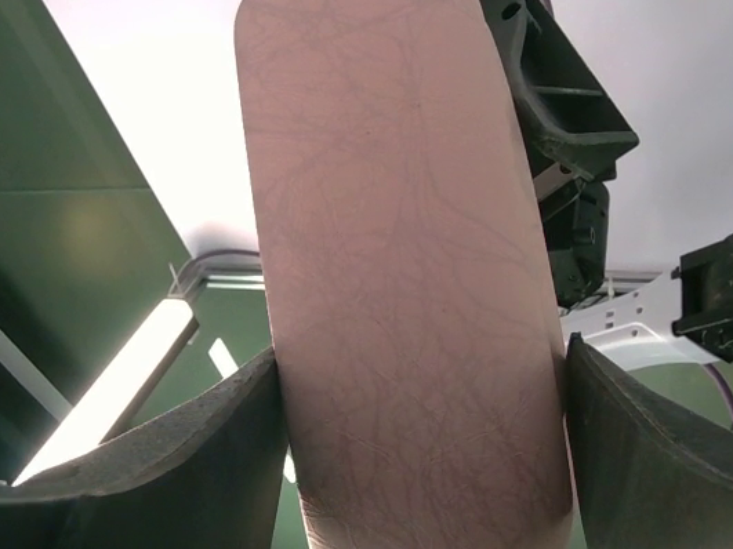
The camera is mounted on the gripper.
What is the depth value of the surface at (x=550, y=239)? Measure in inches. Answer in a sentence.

Relative to the camera, the surface at (x=550, y=239) sits at a depth of 13.5 in.

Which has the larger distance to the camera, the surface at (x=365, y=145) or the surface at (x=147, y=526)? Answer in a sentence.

As for the surface at (x=365, y=145) and the surface at (x=147, y=526), the farther away is the surface at (x=365, y=145).

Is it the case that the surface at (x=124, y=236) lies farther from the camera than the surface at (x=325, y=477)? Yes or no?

yes

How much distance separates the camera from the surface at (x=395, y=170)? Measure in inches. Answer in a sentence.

The camera is separated from the surface at (x=395, y=170) by 4.6 in.

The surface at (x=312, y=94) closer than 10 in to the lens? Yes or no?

yes

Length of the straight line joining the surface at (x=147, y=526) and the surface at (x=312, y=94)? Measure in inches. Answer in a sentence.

A string stretched from the surface at (x=147, y=526) to the surface at (x=312, y=94) would measure 3.2 in.

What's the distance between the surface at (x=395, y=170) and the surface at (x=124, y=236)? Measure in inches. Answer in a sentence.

In the real scene, the surface at (x=395, y=170) and the surface at (x=124, y=236) are separated by 56.6 in, point to point.

